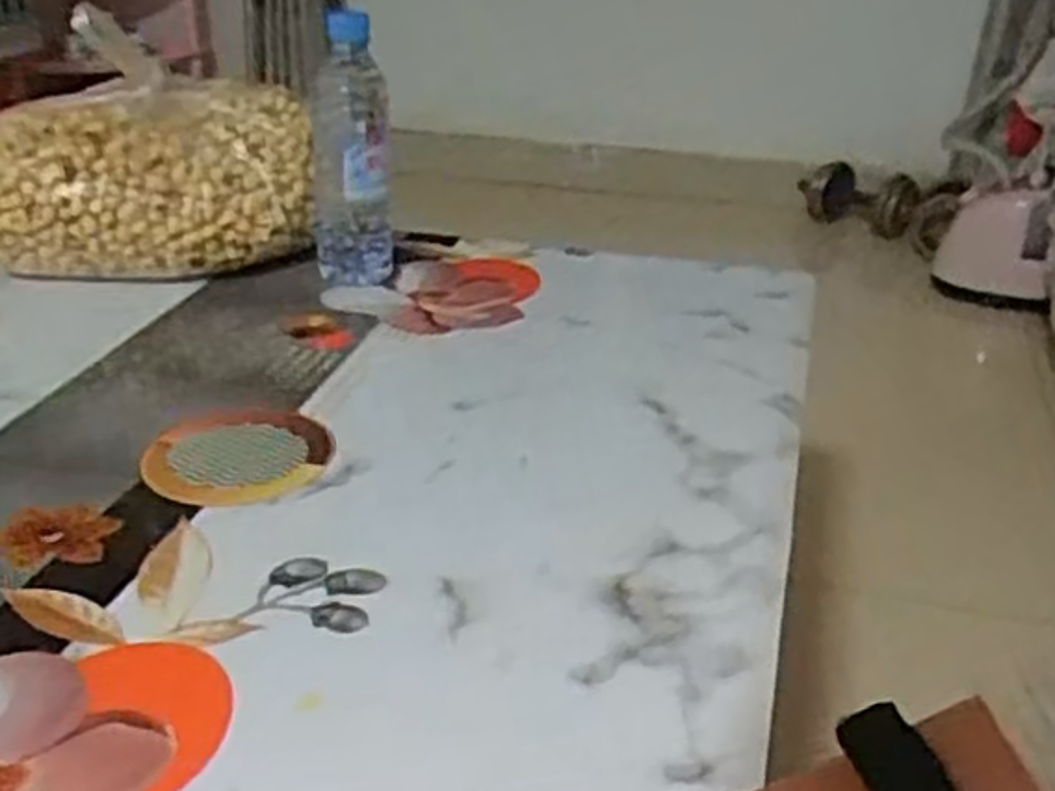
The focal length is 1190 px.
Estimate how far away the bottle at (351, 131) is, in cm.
96.5
